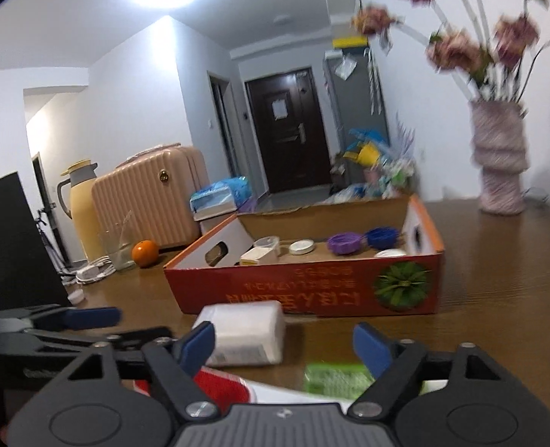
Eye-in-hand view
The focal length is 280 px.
100 centimeters — is the yellow thermos located at (79, 209) closer than that to the camera? Yes or no? -> yes
Need the closer of the red cardboard box located at (322, 289) and the surface at (227, 252) to the camera. -> the red cardboard box located at (322, 289)
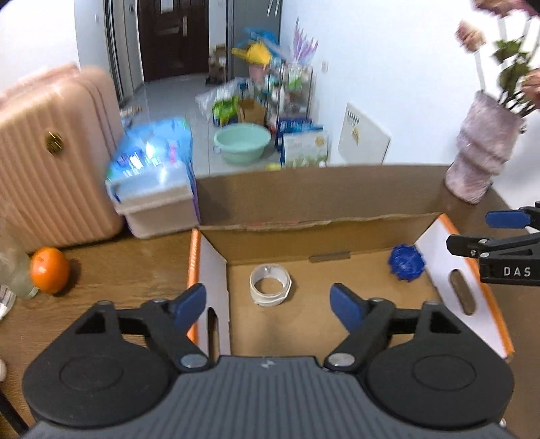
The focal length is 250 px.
20 centimeters — is the cardboard box located at (321, 233) closer than that to the camera? Yes or no? -> no
Need the closer of the surface at (81, 179) and the surface at (161, 371) to the camera. -> the surface at (161, 371)
